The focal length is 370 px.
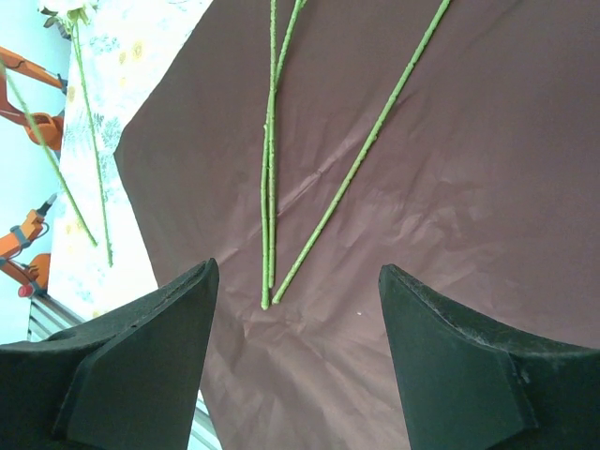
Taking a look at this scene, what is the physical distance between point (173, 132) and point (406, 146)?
0.313 meters

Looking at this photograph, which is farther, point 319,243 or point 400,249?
point 319,243

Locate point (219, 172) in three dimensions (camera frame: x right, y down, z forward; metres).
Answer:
(-0.094, -0.058, 0.423)

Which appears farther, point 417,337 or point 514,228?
point 514,228

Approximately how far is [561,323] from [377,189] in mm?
158

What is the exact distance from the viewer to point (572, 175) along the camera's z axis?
0.232 m

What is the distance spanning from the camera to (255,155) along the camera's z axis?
1.282 ft

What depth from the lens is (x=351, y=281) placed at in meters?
0.321

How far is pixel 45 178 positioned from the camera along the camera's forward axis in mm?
724

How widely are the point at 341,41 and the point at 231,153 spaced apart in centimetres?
16.5

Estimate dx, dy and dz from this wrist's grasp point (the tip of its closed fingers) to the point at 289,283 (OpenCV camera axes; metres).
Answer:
(-0.011, 0.039, 0.211)

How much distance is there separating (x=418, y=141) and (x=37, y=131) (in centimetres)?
73.5

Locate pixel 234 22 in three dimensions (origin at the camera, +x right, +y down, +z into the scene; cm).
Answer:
(-7.6, -22.9, 41.6)

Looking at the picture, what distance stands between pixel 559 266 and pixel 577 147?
3.01 inches

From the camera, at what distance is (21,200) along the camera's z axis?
0.699 metres

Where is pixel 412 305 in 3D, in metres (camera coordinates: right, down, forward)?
(0.032, 0.023, 0.105)

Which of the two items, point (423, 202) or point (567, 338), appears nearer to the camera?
point (567, 338)

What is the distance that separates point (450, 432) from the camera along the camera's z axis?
0.263 feet

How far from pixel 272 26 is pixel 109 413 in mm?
388

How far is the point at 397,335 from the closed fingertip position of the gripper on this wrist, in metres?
0.046

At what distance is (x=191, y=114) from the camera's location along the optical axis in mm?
455

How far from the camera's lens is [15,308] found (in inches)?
28.47

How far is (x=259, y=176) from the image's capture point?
1.270 feet

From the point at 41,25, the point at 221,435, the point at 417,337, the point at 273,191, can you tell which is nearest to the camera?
the point at 417,337

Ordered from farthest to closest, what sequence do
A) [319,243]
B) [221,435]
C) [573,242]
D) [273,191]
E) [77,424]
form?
1. [221,435]
2. [273,191]
3. [319,243]
4. [573,242]
5. [77,424]

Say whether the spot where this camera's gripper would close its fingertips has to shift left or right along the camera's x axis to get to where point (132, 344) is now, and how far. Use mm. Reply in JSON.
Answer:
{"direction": "left", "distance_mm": 33}

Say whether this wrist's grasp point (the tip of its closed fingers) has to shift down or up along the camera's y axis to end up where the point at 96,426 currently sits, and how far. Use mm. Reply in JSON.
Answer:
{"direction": "down", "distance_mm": 18}
